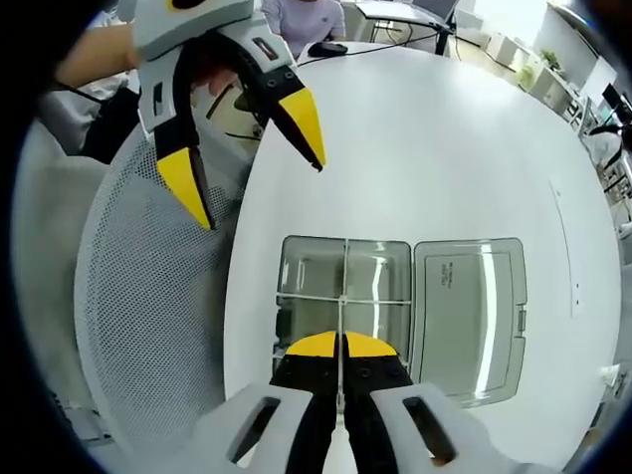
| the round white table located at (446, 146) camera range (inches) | 10.3 |
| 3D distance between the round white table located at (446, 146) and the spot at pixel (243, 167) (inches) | 12.3 |
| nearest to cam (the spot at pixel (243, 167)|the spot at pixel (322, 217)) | spot at pixel (322, 217) |
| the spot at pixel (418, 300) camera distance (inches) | 6.7 |
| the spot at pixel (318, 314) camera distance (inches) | 8.2 |
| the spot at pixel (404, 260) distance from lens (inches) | 7.1 |
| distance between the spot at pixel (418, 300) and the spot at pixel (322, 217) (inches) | 5.5 |
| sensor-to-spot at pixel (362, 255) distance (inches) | 8.7 |
